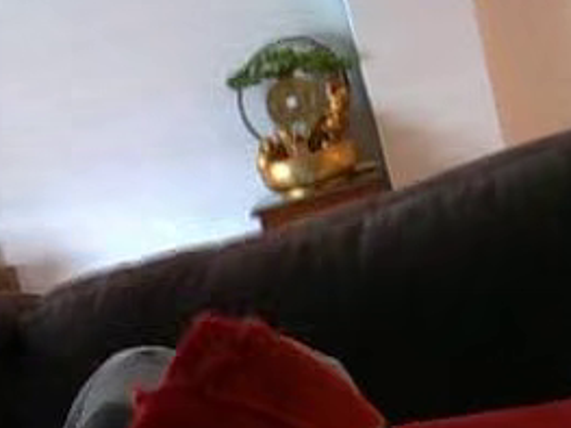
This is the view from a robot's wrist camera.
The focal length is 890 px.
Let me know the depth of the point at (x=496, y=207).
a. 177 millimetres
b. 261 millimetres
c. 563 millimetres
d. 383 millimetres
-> c.
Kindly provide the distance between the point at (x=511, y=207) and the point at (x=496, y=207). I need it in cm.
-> 0.9 centimetres
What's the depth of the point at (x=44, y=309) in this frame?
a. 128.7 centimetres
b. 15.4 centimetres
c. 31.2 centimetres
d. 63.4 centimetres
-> d.
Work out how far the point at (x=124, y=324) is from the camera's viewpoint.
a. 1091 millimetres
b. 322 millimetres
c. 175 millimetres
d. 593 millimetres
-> d.
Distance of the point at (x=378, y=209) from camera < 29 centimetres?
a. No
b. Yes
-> a.
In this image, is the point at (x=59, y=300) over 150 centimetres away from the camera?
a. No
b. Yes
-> a.
